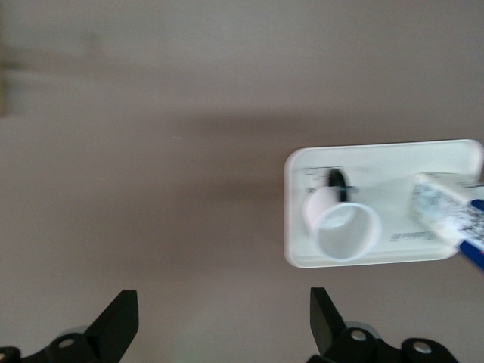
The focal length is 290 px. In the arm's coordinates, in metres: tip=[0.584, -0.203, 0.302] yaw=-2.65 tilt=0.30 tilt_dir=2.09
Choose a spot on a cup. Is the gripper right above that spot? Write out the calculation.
Cup: at (345, 228)
Where the gripper would land: (234, 148)
Offset right in the image ≈ 0.182 m
Offset up in the image ≈ -0.139 m
Image right, in the arm's axes = (cos(yaw), sin(yaw)) = (cos(-2.65), sin(-2.65)) = (-0.882, -0.472)
Image up, in the arm's axes = (-sin(yaw), cos(yaw)) = (0.472, -0.882)
Move = offset right × image right + offset up × image up = 0.182 × (-0.882, -0.472) + (-0.139) × (0.472, -0.882) = (-0.226, 0.037) m
Target = tip + move = (0.584, -0.203) + (-0.226, 0.037) = (0.358, -0.166) m
Distance to move = √((-0.226)² + 0.037²) = 0.229 m
Lined up (within 0.02 m)? 0.229 ≥ 0.02, so no
